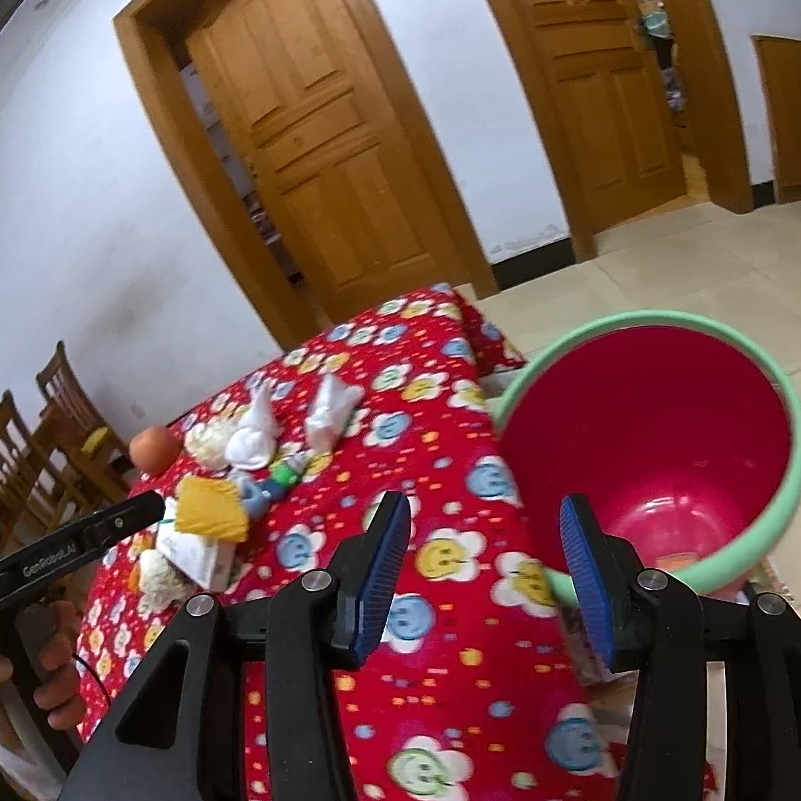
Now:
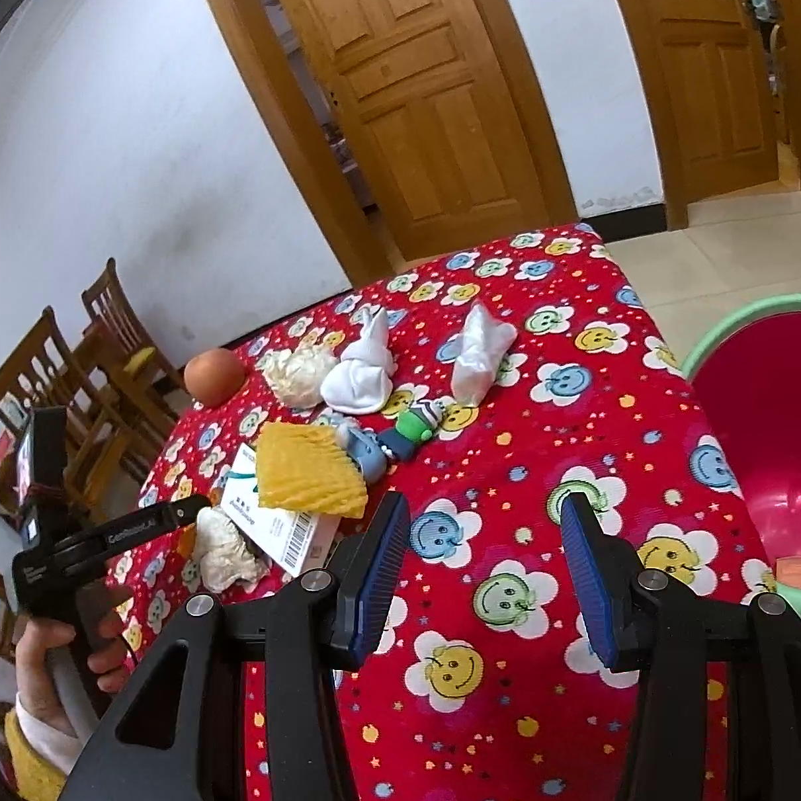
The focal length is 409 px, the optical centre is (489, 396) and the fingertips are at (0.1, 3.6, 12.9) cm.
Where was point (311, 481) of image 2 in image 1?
[209, 515]
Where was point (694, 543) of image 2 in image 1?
[465, 541]
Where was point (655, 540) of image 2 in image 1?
[435, 541]
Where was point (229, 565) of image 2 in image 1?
[165, 589]
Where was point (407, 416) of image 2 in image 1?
[279, 467]
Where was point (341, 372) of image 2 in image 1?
[238, 438]
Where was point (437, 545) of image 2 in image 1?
[296, 558]
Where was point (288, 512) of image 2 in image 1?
[198, 540]
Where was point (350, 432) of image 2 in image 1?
[244, 483]
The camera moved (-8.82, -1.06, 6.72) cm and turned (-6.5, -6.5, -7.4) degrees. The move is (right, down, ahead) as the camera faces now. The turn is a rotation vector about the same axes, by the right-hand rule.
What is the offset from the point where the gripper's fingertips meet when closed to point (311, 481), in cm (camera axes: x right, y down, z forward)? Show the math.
In image 1: (209, 515)
Lens distortion: too large to triangulate
Estimated depth ≈ 19.0 cm
Right of the camera ≈ -9.0 cm
Down from the camera ≈ 4.3 cm
From the fingertips = (right, down, depth) − fingertips = (-9.0, 4.3, 19.0) − (0.1, 3.6, 12.9) = (-9.1, 0.7, 6.1) cm
Between the fingers? no
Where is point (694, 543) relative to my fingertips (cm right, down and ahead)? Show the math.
In image 1: (465, 541)
Lens distortion: too large to triangulate
Estimated depth ≈ 15.6 cm
Right of the camera ≈ 9.1 cm
Down from the camera ≈ 6.5 cm
From the fingertips = (right, down, depth) − fingertips = (9.1, 6.5, 15.6) − (0.1, 3.6, 12.9) = (9.0, 2.9, 2.7) cm
Between the fingers? no
